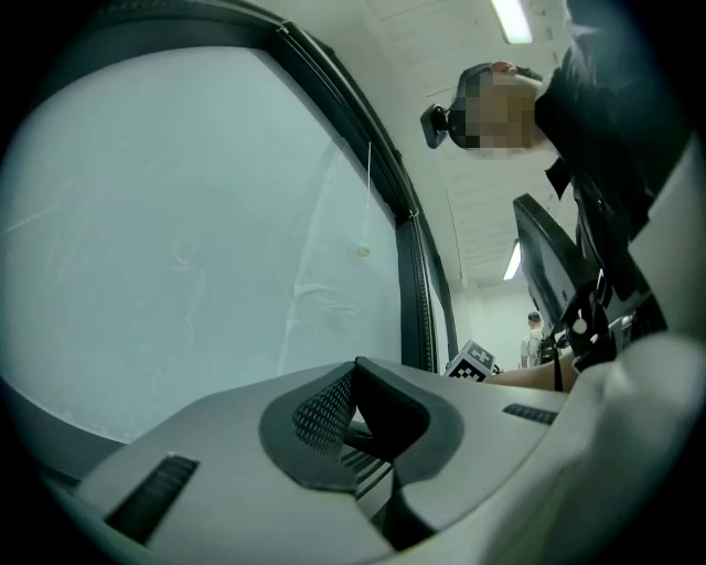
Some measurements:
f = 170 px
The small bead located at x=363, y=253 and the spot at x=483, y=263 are 310.8 centimetres apart.
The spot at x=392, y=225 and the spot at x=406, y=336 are 44.3 centimetres apart.
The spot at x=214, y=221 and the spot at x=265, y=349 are 13.8 centimetres apart.
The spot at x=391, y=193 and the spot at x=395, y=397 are 70.7 centimetres apart.
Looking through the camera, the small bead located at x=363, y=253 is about 38.7 centimetres away.
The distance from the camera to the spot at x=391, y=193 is 62.5 centimetres.
